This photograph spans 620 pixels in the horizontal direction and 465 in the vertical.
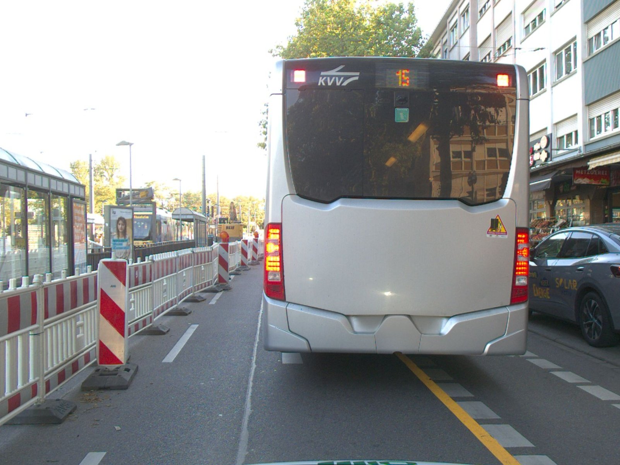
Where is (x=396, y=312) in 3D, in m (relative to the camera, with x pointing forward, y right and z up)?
(5.67, 0.79, -0.70)

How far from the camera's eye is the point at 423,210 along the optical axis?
568 cm

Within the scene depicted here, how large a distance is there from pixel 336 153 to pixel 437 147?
92cm

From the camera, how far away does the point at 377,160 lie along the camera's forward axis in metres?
5.70

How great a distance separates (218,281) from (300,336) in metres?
10.9

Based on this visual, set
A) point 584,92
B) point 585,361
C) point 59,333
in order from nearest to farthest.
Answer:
point 59,333, point 585,361, point 584,92

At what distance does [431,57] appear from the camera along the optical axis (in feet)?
19.0

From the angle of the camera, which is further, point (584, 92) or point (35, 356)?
point (584, 92)

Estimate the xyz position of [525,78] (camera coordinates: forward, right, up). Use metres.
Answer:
(5.66, 1.97, 1.34)

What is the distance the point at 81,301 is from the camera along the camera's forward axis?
6.24m

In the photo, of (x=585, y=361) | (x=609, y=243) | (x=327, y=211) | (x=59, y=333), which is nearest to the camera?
(x=327, y=211)

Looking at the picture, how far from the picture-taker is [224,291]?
52.6 ft

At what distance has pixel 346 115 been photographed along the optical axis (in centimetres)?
574

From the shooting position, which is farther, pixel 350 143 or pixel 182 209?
pixel 182 209

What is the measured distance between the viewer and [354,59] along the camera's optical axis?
5.75 meters

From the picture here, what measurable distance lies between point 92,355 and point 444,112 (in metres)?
4.20

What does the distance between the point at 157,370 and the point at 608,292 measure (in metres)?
5.73

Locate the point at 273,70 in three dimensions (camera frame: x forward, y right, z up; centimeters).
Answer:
(554, -32, 137)

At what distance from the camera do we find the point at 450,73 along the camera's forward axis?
564 centimetres

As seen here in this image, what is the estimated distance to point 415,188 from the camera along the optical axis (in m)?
5.68

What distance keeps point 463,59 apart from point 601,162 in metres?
12.9

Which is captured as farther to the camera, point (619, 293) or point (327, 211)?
point (619, 293)

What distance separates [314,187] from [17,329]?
2607 millimetres
